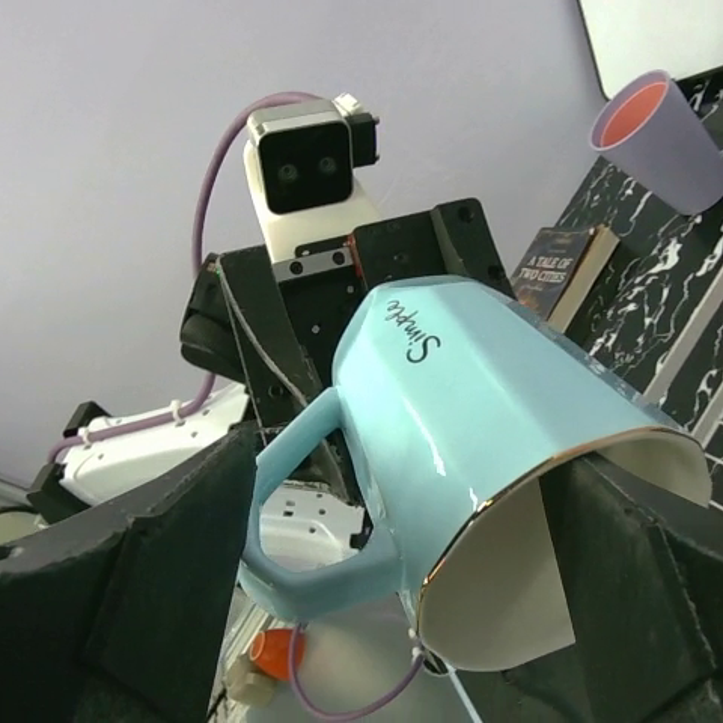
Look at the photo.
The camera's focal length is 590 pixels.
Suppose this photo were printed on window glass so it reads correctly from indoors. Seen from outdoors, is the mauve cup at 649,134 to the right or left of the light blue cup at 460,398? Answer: left
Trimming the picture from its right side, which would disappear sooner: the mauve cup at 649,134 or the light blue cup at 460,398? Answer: the mauve cup
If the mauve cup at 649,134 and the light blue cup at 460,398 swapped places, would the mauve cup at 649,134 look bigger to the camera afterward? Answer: yes
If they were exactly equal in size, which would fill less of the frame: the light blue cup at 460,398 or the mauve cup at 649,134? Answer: the mauve cup
